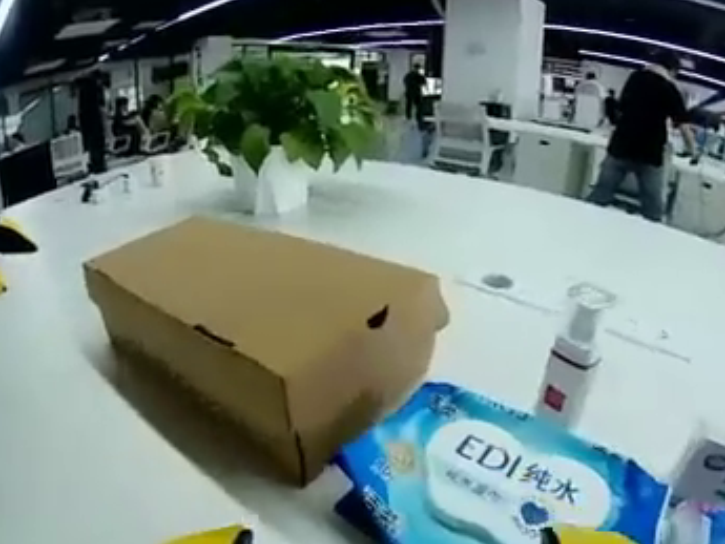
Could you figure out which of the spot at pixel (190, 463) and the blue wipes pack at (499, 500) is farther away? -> The spot at pixel (190, 463)
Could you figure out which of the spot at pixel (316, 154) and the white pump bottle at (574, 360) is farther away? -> The spot at pixel (316, 154)
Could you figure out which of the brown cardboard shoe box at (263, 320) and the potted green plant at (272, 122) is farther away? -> The potted green plant
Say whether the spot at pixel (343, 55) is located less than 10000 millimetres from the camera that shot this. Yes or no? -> Yes
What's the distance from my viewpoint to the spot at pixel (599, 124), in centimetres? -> 462.8 centimetres
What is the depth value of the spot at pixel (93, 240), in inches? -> 29.3 inches
